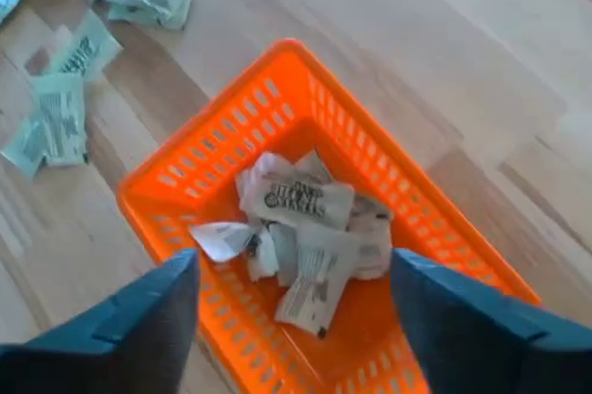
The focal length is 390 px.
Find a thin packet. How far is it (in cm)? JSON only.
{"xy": [59, 87], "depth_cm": 25.7}
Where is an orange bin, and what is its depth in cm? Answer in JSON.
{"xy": [285, 112], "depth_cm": 21.1}
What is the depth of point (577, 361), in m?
0.051
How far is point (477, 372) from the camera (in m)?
0.070
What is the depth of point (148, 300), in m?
0.074
